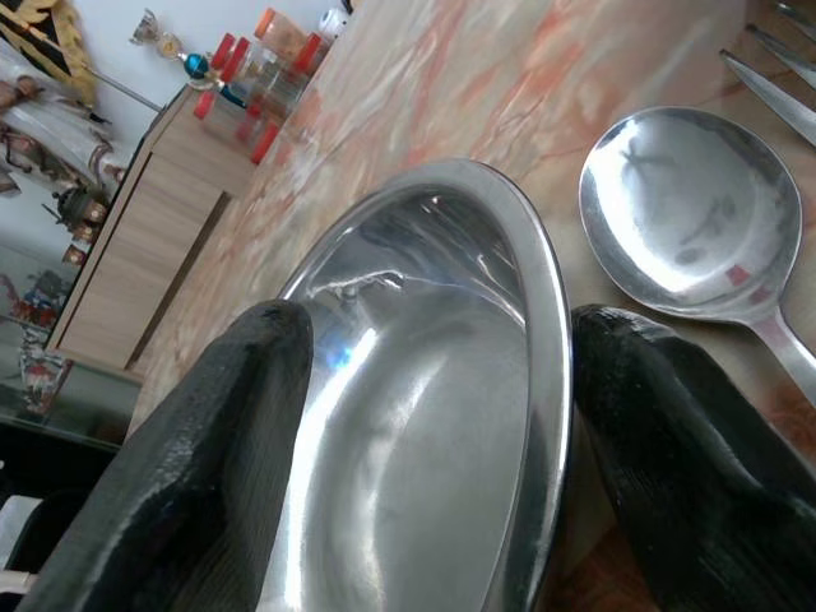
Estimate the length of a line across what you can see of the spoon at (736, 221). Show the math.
True size ~ 3.8 cm
Edges: (680, 317), (776, 154)
Size in the image = sqrt((776 - 680)**2 + (317 - 154)**2) = 189 px
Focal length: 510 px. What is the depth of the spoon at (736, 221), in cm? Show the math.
Depth = focal length * true size / size in the image = 510 * 3.8 / 189 = 10.3 cm
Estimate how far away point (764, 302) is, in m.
0.093
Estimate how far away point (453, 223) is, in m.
0.141
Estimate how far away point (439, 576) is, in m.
0.127
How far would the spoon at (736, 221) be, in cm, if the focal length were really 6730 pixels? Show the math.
Depth = focal length * true size / size in the image = 6730 * 3.8 / 189 = 135.3 cm
